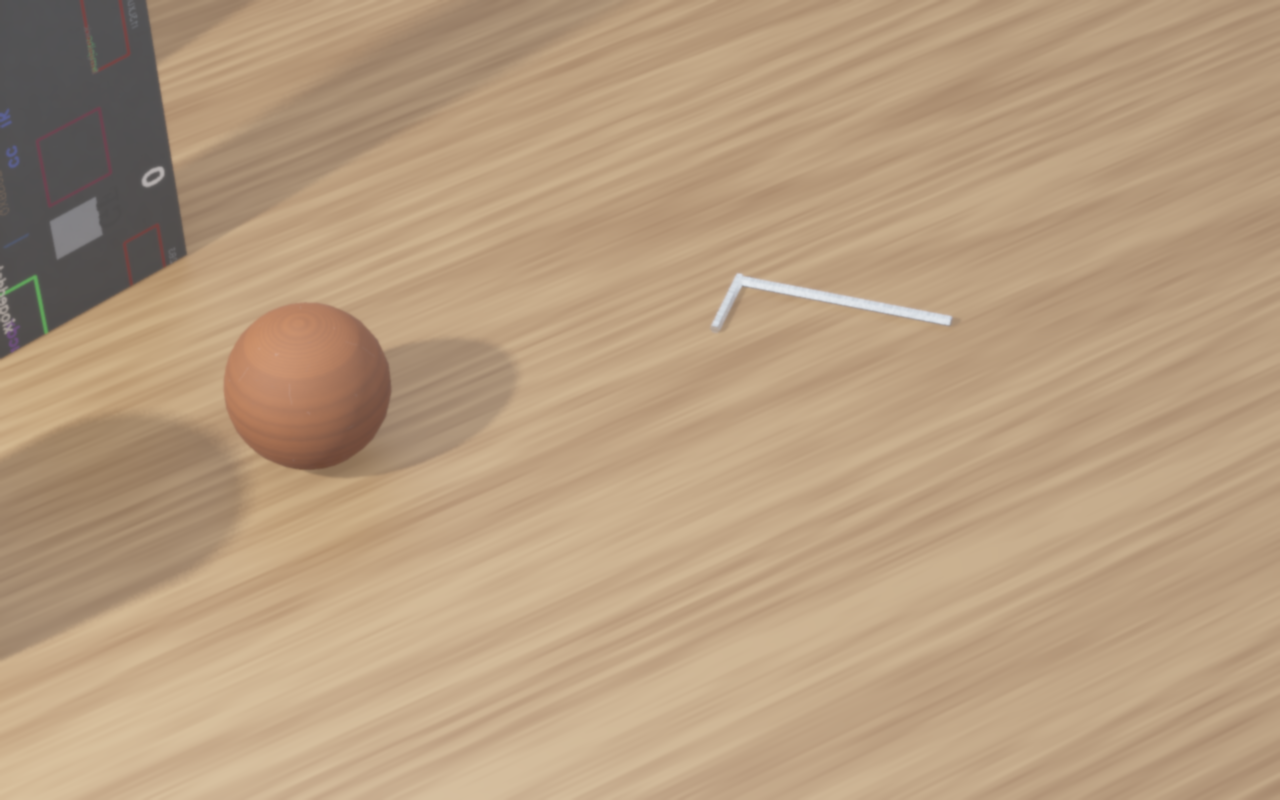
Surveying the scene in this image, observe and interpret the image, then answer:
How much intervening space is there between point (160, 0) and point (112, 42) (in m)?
0.201

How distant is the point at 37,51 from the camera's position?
3.997 ft

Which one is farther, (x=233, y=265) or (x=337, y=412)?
(x=233, y=265)

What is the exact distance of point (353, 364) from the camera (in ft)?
3.937

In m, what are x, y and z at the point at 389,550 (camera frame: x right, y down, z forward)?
(-0.084, 0.050, 1.202)

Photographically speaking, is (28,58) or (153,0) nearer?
(28,58)

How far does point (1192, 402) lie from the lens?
1.240 meters

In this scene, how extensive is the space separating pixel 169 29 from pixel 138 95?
0.167 m

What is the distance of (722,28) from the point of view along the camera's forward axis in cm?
140.9

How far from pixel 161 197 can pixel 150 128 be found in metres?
0.031

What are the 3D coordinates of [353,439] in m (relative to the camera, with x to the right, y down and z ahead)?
(-0.096, 0.013, 1.207)

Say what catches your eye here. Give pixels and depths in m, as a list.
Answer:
- hex key (821, 298): 1.285 m

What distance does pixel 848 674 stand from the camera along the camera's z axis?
115.2cm

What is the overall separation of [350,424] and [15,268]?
14.7 centimetres

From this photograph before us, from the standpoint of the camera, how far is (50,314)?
128.5 cm

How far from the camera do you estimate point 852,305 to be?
4.205 feet

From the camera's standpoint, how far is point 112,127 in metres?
1.260

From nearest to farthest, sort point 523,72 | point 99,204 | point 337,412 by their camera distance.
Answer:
point 337,412 < point 99,204 < point 523,72
